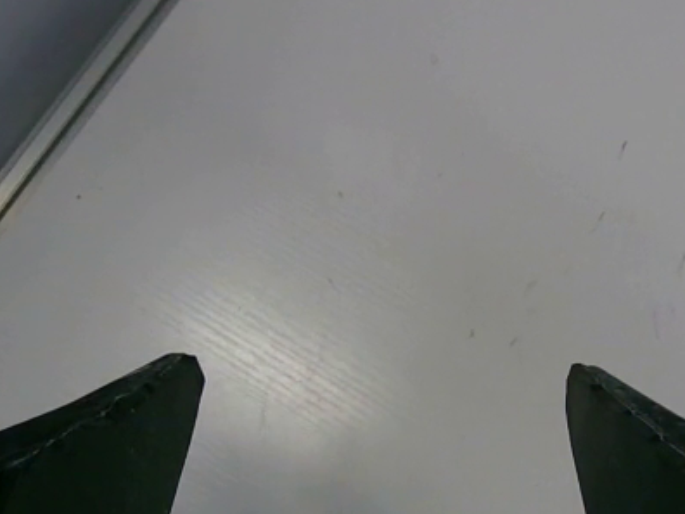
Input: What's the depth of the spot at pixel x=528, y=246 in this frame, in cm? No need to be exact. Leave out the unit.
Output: 42
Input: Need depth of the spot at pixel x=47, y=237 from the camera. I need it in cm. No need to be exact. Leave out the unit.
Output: 40
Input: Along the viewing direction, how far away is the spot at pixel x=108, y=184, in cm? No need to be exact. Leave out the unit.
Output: 41
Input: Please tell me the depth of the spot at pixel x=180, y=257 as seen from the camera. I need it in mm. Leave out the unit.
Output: 402
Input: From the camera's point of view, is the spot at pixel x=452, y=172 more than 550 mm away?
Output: no
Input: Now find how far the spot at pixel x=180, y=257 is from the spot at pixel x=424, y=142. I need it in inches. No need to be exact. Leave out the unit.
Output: 7
